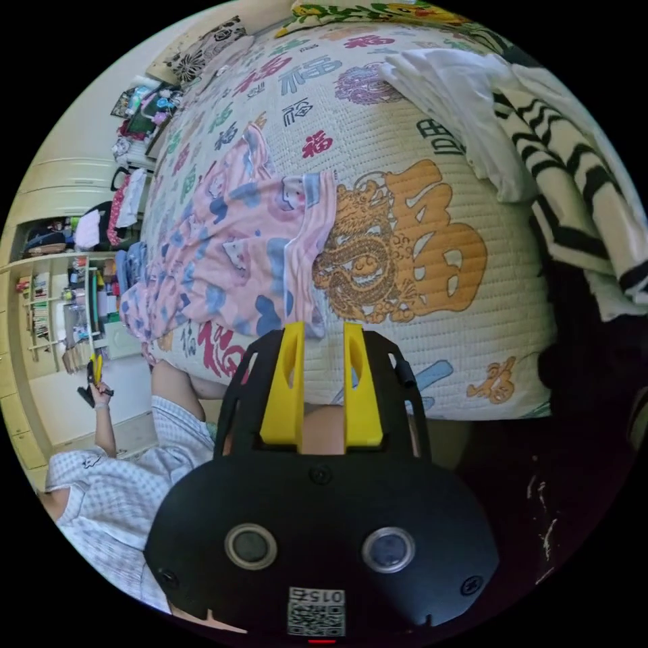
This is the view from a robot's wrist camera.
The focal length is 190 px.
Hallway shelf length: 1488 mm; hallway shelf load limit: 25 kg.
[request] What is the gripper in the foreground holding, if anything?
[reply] The gripper in the foreground isn't holding anything.
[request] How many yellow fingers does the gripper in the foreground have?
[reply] Two yellow fingers
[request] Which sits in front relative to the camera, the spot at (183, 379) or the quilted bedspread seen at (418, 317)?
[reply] the quilted bedspread seen at (418, 317)
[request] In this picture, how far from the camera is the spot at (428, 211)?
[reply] 17.3 cm
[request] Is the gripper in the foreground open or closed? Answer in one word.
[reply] Open
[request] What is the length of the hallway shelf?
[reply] 1488 mm
